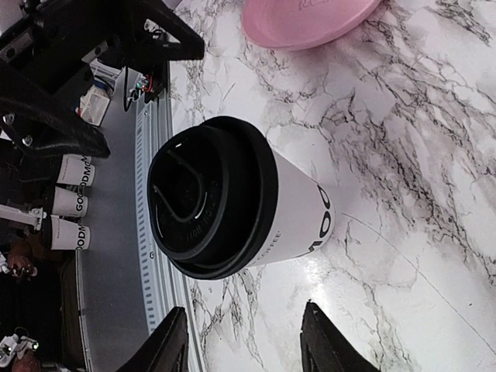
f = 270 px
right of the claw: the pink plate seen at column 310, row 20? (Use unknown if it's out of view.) Yes.
